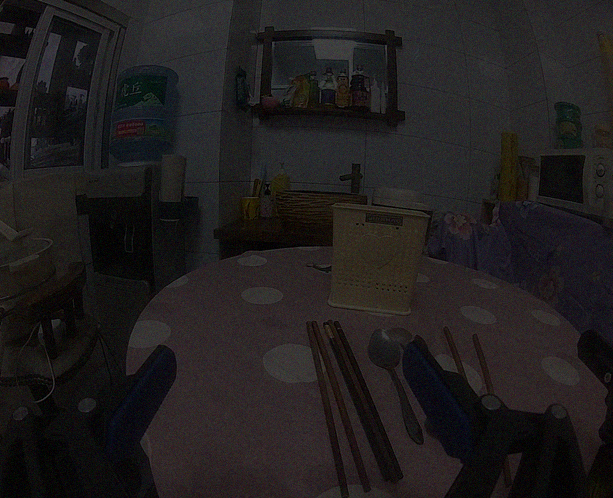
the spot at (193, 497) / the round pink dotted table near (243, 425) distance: 8.1 cm
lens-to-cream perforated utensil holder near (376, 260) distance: 40.1 cm
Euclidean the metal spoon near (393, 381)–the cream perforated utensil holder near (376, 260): 18.7 cm
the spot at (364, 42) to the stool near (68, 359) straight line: 178.2 cm
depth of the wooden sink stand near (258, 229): 105.2 cm
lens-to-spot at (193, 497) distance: 11.7 cm
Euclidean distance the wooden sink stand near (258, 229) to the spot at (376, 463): 95.1 cm
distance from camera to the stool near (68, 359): 35.8 cm
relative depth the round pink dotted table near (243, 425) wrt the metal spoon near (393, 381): -6.4 cm
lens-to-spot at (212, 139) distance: 103.3 cm
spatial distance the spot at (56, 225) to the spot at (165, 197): 44.9 cm
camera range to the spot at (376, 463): 16.0 cm
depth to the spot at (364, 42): 121.3 cm
